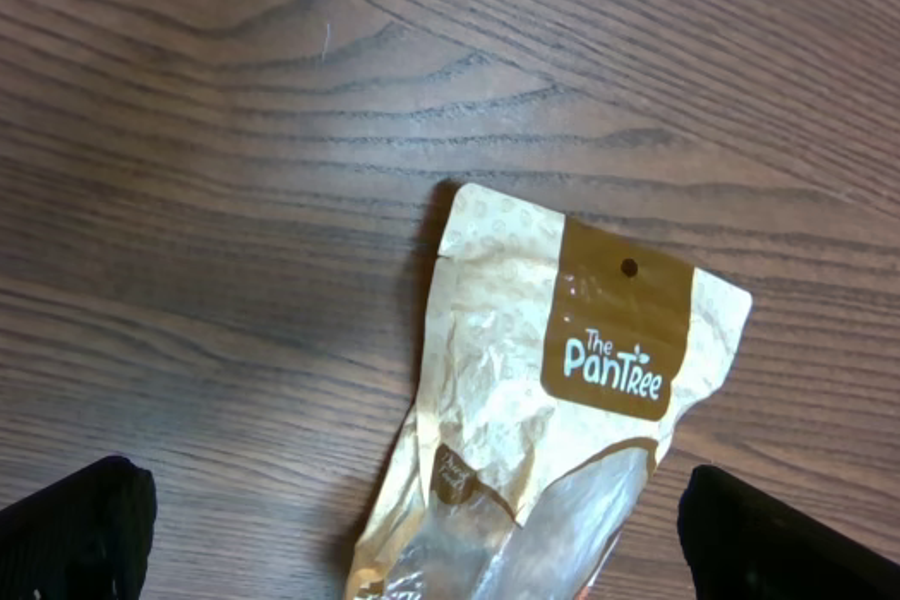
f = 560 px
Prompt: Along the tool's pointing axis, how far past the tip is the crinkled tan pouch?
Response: 0.106m

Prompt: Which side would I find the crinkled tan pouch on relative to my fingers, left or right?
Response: right

